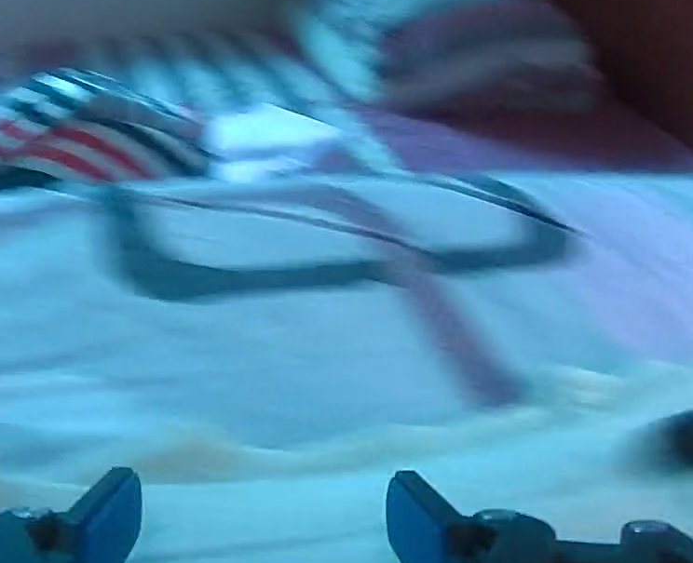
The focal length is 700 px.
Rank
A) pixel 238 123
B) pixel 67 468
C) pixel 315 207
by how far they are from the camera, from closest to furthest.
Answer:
pixel 67 468 → pixel 315 207 → pixel 238 123

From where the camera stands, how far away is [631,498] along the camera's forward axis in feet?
0.732

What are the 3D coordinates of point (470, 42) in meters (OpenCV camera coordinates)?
(0.250, -0.468, 1.293)

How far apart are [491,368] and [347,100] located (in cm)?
114.2

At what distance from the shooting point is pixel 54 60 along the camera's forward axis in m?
1.484

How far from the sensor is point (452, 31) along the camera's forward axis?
1.289m

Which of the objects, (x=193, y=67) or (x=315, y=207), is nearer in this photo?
(x=315, y=207)

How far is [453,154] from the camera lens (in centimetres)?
118.5

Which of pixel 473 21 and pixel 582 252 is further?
pixel 473 21

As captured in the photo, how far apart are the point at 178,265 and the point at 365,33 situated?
1.194 meters

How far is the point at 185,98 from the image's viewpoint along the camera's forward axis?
1.293 meters

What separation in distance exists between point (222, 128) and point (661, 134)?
37.79 inches

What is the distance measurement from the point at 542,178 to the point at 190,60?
4.105ft

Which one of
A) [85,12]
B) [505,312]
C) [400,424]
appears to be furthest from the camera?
[85,12]

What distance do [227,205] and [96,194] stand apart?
73mm

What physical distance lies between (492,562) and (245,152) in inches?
36.85

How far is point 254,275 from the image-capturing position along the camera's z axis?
314 millimetres

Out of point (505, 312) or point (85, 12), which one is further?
point (85, 12)

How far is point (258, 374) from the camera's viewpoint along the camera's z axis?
0.260 meters

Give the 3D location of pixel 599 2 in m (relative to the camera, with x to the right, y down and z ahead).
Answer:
(0.628, -0.680, 1.522)

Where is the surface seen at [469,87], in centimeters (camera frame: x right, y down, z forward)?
(24.6, -38.0, 131.2)

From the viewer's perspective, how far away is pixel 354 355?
0.278 meters

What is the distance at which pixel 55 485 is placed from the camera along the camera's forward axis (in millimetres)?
199
